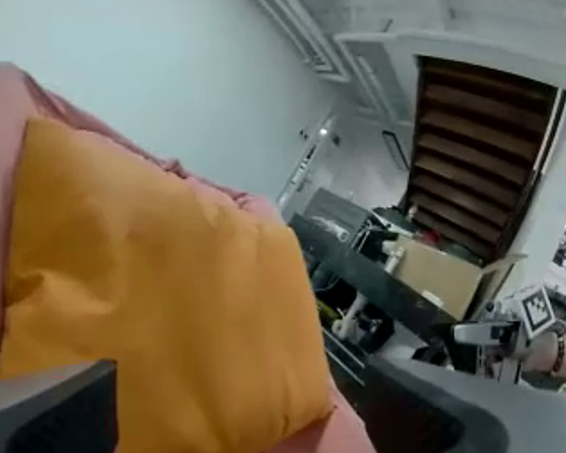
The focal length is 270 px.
In the actual world, pixel 456,40 is how far from pixel 159,116? Answer: 2.60m
Give a pixel on a pillow, and its distance along the optical axis in meters. Write can't see it for anything that's not in the picture. Answer: 146,298, 0.20m
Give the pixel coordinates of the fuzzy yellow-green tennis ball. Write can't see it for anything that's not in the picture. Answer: can't see it
